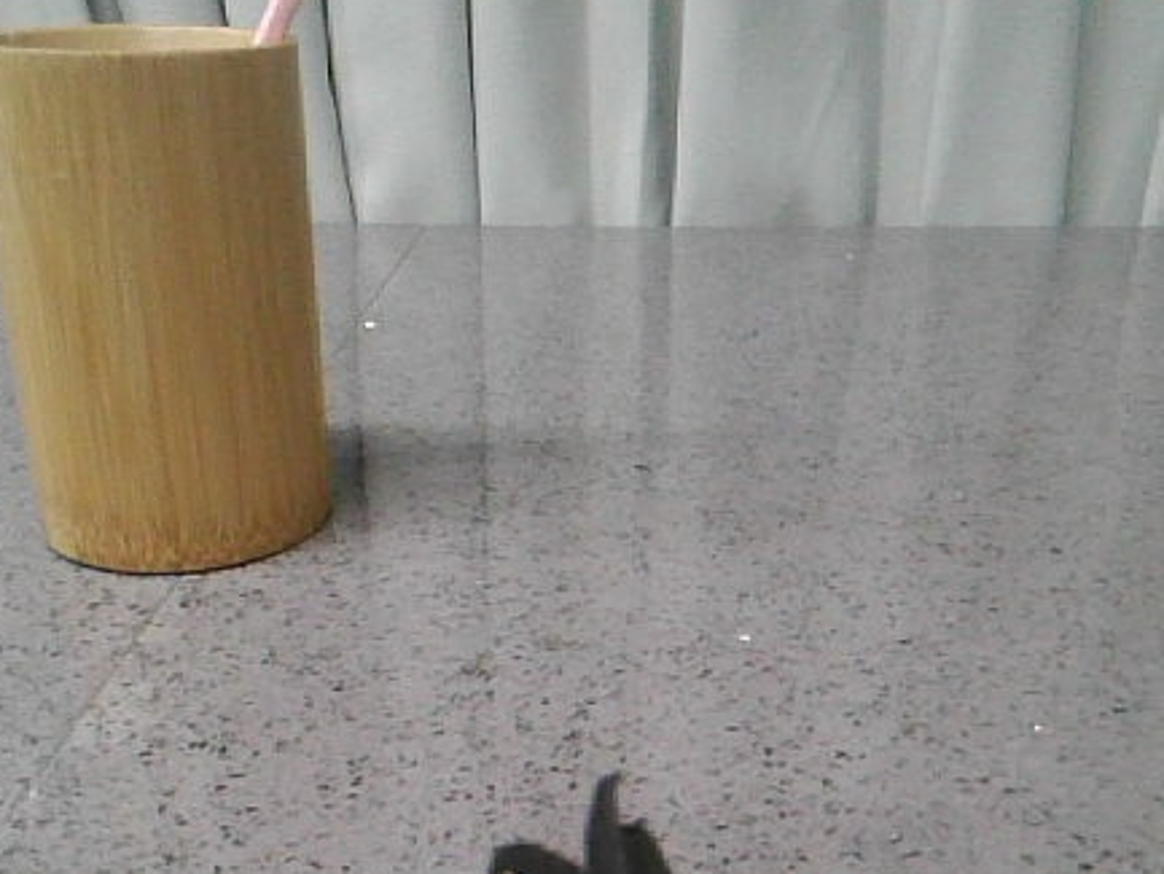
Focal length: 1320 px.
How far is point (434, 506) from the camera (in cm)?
39.6
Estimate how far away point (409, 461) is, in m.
0.43
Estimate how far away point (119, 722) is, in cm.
29.1
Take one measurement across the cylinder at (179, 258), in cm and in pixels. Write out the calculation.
True span ≈ 15.1 cm
Edges: (139, 25), (234, 566)
Apparent span = √((234 - 139)² + (566 - 25)²) = 549 px
